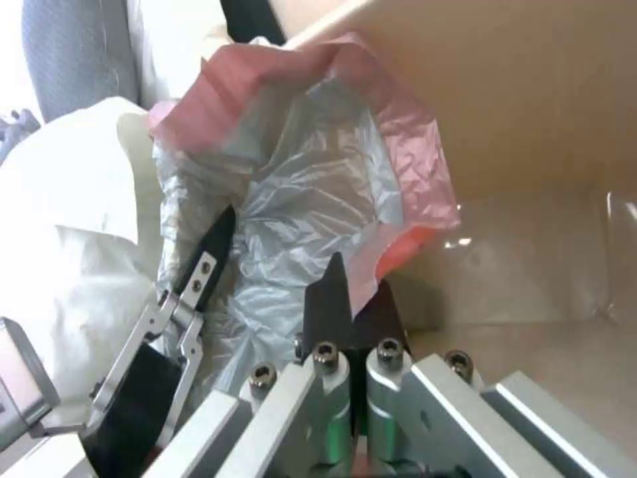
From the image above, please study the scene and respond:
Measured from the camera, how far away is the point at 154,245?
0.467 metres

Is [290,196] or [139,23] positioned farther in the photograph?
[139,23]

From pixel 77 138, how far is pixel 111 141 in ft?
0.147

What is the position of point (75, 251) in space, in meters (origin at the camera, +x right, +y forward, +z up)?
(-0.326, 0.428, -0.012)

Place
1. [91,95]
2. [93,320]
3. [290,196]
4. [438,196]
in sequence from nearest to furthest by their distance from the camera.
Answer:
[438,196]
[290,196]
[93,320]
[91,95]

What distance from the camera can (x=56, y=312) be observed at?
0.402 meters

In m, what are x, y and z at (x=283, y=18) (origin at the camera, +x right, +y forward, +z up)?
(-0.087, 0.784, 0.405)

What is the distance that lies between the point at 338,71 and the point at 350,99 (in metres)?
0.011

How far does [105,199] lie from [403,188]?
373 mm

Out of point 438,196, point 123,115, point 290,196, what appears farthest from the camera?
point 123,115

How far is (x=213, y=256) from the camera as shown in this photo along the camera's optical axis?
0.201 metres

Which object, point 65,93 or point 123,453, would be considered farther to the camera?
point 65,93

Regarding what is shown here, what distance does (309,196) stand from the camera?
0.583 ft

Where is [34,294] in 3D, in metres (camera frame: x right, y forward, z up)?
(-0.352, 0.396, -0.051)

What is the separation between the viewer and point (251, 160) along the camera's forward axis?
18.9cm

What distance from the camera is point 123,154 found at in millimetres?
360

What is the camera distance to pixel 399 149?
0.152m

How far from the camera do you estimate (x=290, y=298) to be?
0.181 meters

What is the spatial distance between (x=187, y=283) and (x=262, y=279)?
4.6cm

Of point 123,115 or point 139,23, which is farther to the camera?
point 139,23

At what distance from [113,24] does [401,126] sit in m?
0.729

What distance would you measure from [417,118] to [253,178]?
9.6 cm

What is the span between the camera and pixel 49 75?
25.44 inches
